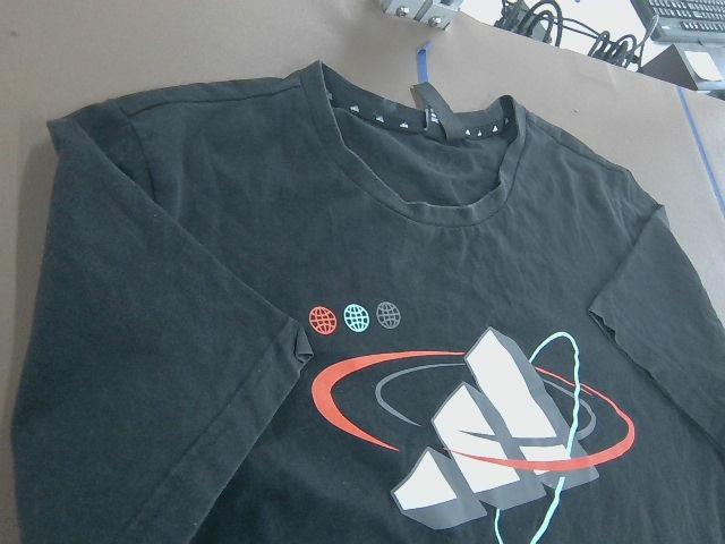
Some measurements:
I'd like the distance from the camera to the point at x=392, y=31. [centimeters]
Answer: About 43.0 cm.
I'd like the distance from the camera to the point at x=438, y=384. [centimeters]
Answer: About 33.8 cm.
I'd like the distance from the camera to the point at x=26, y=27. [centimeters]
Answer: About 29.1 cm.
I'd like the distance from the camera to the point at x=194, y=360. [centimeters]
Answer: About 26.4 cm.
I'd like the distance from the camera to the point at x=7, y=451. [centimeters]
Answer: About 22.6 cm.
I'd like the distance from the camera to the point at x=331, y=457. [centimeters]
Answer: About 28.8 cm.
